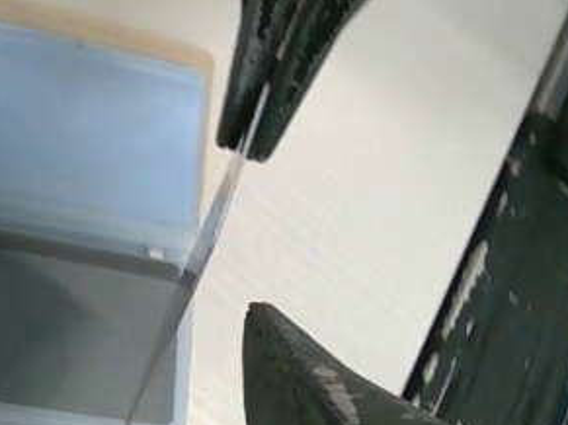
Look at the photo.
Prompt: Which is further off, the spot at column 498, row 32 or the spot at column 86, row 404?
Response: The spot at column 498, row 32

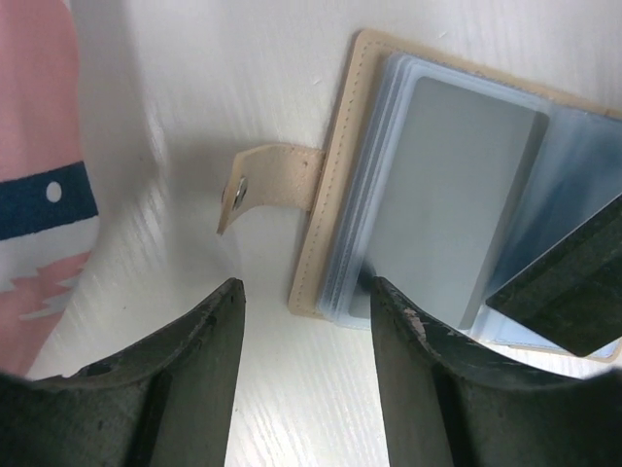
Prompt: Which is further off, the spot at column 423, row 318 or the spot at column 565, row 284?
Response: The spot at column 565, row 284

